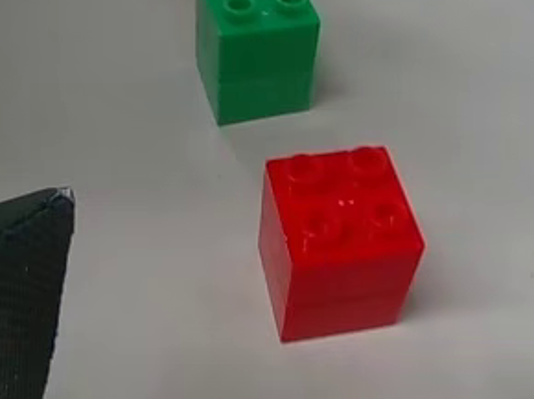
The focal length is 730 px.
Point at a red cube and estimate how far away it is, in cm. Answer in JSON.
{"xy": [339, 241], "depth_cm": 15.0}
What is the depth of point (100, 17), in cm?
24.8
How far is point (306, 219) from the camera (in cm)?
15.1
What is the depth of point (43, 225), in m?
0.088
